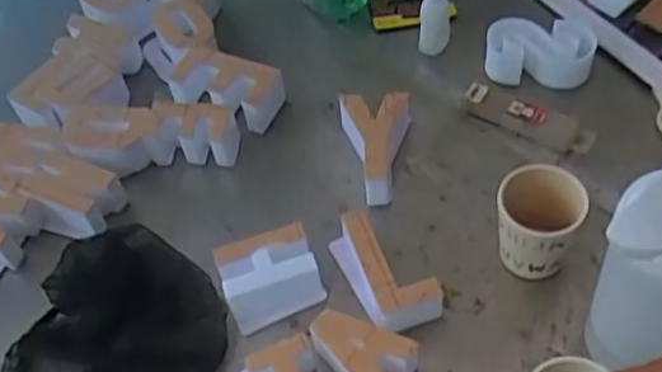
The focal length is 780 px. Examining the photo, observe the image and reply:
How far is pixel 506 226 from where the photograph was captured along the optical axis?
652 mm

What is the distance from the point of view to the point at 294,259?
69.2 cm

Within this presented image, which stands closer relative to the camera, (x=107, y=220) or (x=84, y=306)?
(x=84, y=306)

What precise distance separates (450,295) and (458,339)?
4.5cm

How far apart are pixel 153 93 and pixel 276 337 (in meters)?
0.390

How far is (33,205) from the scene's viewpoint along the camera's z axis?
0.785m

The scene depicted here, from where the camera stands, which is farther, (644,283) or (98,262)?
(98,262)

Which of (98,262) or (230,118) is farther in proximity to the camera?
(230,118)

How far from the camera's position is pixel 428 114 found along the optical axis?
0.842 m

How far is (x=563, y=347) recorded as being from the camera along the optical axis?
661mm

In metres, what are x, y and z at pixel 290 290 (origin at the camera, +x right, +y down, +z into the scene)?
(-0.036, 0.093, 0.697)

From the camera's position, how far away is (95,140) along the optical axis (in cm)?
81.3

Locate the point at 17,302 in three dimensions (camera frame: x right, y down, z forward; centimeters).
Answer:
(-30.2, 11.3, 76.3)

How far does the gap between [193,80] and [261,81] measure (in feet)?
0.243

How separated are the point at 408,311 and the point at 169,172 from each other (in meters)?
0.325

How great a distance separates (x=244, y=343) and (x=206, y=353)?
0.120ft

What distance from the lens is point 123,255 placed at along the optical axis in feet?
2.408

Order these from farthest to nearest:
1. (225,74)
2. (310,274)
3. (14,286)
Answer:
(225,74), (14,286), (310,274)

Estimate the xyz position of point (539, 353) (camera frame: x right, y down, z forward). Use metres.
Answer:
(0.179, 0.144, 0.658)

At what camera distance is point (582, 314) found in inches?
26.95

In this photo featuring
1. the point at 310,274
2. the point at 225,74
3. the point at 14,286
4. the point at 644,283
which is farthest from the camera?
the point at 225,74

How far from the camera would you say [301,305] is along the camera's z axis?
27.74 inches

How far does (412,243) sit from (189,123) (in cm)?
26.4
